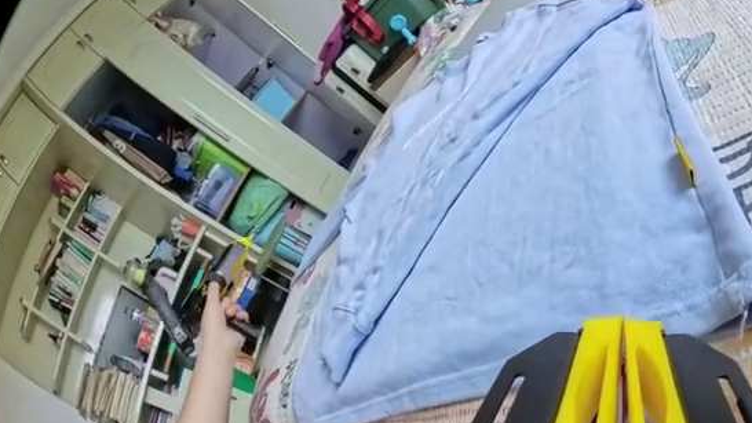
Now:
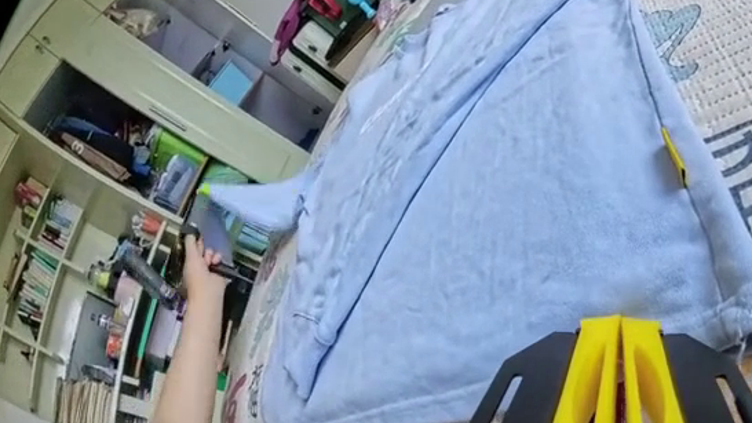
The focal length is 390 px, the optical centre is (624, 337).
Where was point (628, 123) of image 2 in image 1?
[647, 135]
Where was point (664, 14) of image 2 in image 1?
[683, 41]
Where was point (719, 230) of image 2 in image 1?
[722, 220]
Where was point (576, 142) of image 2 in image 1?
[600, 153]
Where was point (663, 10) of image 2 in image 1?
[682, 38]
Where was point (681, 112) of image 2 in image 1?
[693, 125]
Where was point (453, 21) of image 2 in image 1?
[492, 48]
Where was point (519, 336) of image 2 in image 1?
[541, 318]
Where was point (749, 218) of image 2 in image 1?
[750, 213]
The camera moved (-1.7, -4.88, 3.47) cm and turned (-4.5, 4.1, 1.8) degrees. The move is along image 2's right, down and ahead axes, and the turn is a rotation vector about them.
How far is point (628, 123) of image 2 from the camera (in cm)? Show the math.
Match in image 1: (647, 135)
Lens distortion: too large to triangulate
Estimated depth ≈ 39.4 cm
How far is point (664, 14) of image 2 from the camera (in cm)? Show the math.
Match in image 1: (683, 41)
Lens distortion: too large to triangulate
Estimated depth ≈ 47.0 cm
